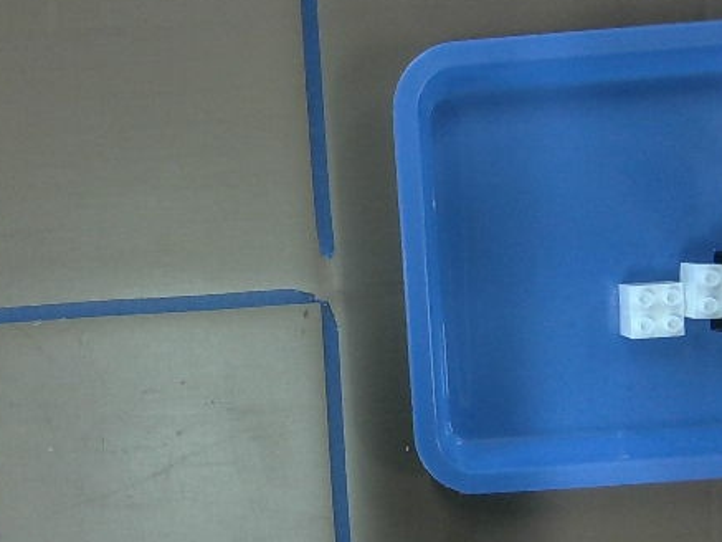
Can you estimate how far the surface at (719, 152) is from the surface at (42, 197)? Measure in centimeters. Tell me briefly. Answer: ~42.2 cm
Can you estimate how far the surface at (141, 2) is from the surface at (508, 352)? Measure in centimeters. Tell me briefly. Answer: ~31.6 cm
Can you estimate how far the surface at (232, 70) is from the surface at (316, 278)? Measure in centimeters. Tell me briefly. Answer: ~13.9 cm
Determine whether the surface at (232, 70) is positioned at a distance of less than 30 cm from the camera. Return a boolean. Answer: false
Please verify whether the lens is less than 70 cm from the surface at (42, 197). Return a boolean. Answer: true
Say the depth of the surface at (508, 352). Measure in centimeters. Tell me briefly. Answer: 48.8 cm from the camera.
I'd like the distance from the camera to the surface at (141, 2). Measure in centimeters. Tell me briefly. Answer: Looks like 47.2 cm.
